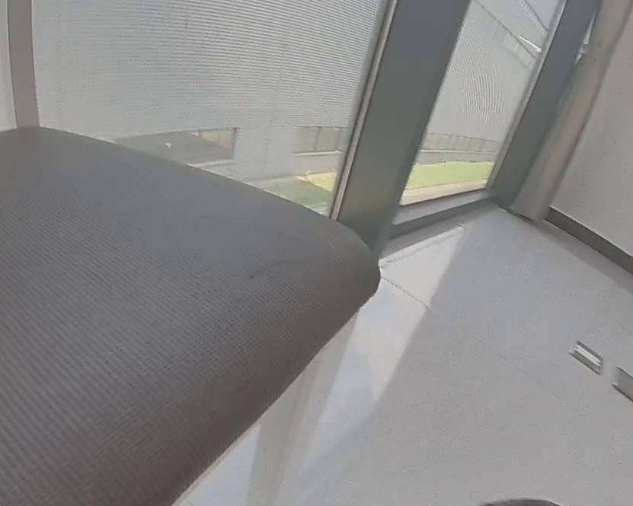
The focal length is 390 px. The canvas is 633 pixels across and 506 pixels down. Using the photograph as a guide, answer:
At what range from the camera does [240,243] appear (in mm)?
182

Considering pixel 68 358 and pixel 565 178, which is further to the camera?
pixel 565 178

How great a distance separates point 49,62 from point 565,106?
227.6cm

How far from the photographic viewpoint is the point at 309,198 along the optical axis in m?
1.072

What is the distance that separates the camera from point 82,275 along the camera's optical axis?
13.8 cm

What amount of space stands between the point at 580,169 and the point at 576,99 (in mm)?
463

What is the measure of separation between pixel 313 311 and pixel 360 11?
933 millimetres

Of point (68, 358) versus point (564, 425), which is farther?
point (564, 425)

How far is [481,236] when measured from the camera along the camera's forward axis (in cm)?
169.3

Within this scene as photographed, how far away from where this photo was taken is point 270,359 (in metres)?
0.134

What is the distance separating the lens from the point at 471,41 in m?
1.304

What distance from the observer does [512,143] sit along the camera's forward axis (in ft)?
7.031

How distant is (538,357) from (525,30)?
4.946 feet

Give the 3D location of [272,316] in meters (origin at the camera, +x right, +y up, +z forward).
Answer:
(-0.017, -0.024, 0.146)

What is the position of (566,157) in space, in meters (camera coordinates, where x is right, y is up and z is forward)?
(1.347, 0.586, 1.996)

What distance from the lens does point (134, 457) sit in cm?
8.6

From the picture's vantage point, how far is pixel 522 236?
189.2 centimetres

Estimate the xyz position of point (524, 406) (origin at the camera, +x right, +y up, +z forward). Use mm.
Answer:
(482, -327, 786)

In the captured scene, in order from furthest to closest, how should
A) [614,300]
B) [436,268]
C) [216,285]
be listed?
1. [614,300]
2. [436,268]
3. [216,285]

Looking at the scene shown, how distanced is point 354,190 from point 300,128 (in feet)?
0.847

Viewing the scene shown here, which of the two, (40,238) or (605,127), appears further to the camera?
(605,127)

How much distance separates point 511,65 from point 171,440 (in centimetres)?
207.0

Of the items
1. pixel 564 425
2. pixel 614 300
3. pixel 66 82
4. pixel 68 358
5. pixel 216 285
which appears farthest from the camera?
pixel 614 300
